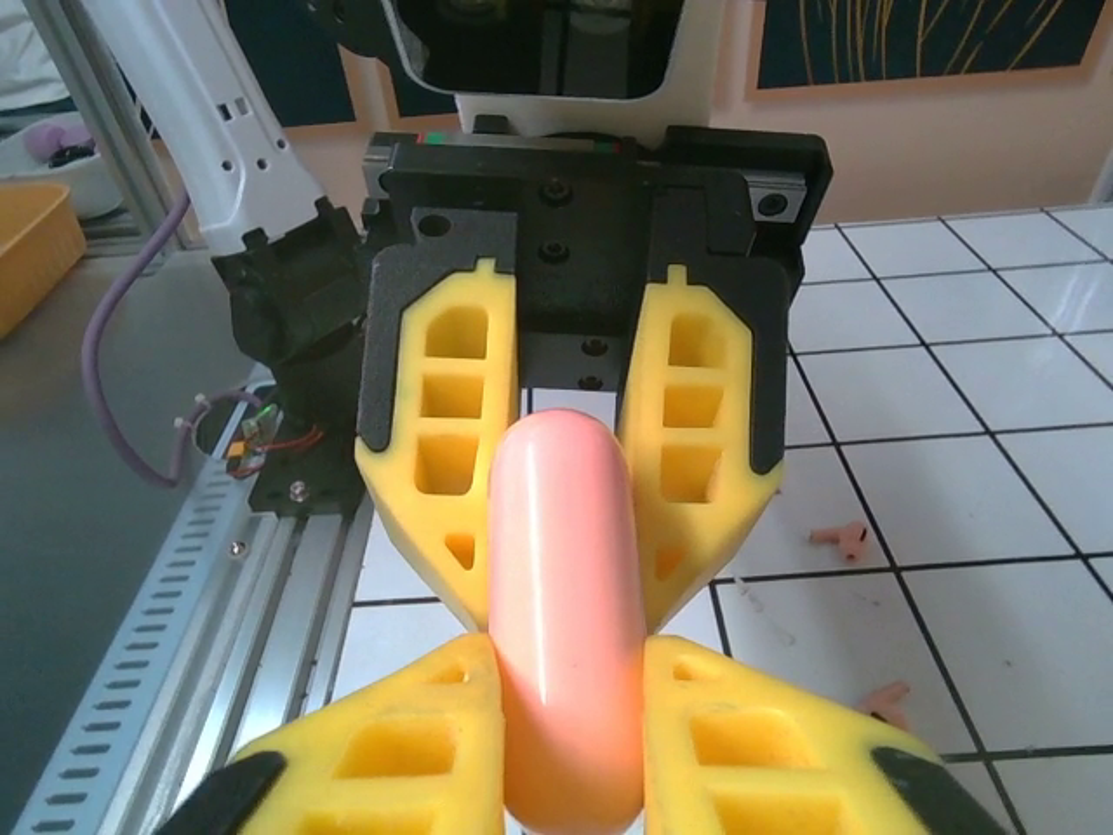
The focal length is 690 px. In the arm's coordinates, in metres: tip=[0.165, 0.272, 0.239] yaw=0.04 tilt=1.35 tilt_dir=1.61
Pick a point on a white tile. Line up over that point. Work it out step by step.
White tile: at (1021, 634)
Spot straight below the gripper: (571, 678)
Offset right in the image: about 0.221 m
Offset up in the image: about 0.144 m
Image right, in the arm's axes = (cos(yaw), sin(yaw)) = (cos(0.04), sin(0.04)) = (0.999, 0.040)
Image up, in the arm's axes = (-sin(yaw), cos(yaw)) = (-0.040, 0.999)
Move = offset right * image right + offset up * image up = 0.221 * (0.999, 0.040) + 0.144 * (-0.040, 0.999) = (0.215, 0.153) m
Target = tip + move = (0.165, 0.272) + (0.215, 0.153) = (0.380, 0.425) m
Length of the move = sqrt(0.215^2 + 0.153^2) = 0.264 m
Lined up already (within 0.02 m)? 0.264 >= 0.02, so no
